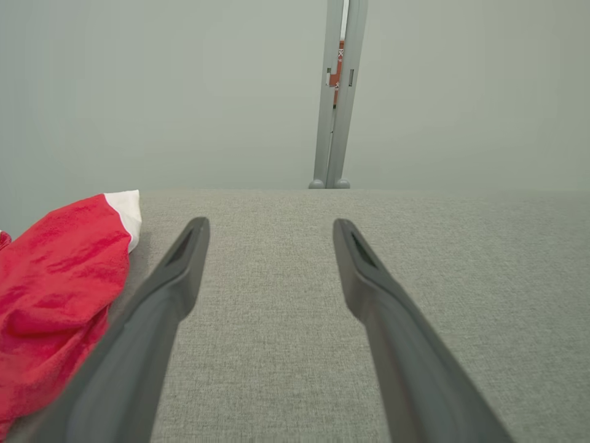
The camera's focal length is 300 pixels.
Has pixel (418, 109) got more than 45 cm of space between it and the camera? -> Yes.
